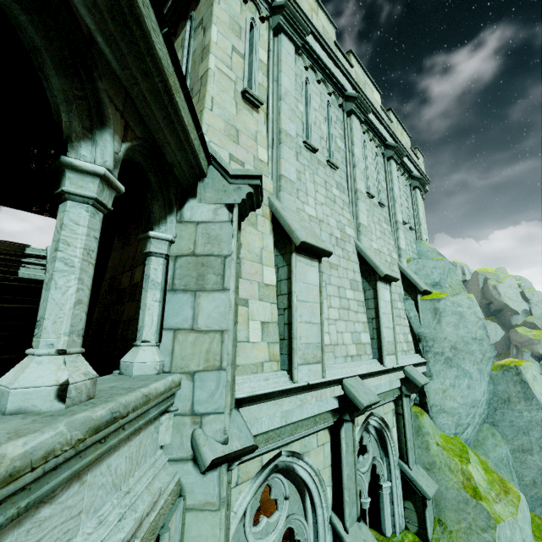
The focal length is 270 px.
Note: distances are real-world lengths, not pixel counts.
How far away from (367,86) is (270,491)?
1276cm

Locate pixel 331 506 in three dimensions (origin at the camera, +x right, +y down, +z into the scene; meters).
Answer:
(1.10, 4.30, 4.94)

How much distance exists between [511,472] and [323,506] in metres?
7.34

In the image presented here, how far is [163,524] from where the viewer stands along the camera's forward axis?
2248 millimetres

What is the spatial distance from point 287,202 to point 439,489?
8.22 meters

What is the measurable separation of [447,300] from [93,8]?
34.6 feet

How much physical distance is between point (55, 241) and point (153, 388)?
1.31 metres

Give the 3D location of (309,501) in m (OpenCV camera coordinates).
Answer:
(0.69, 4.15, 4.87)

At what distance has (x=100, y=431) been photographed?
1.50 metres

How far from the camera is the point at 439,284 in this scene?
33.6ft

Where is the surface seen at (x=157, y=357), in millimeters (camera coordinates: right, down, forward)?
(-1182, 908, 2834)

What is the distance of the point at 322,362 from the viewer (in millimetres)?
4805

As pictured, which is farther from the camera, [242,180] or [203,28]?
[203,28]

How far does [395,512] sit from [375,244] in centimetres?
716

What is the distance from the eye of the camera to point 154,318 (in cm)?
296

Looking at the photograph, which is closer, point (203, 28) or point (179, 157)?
point (179, 157)

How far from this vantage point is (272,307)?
468 cm

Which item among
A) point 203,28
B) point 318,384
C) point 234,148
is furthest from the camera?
point 203,28

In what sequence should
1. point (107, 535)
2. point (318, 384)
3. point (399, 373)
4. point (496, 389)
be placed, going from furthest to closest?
point (496, 389)
point (399, 373)
point (318, 384)
point (107, 535)

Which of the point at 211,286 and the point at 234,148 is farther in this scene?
the point at 234,148

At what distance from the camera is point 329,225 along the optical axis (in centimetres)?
684

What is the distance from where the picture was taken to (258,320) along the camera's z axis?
4383 millimetres

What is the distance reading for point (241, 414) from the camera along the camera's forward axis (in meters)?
3.42
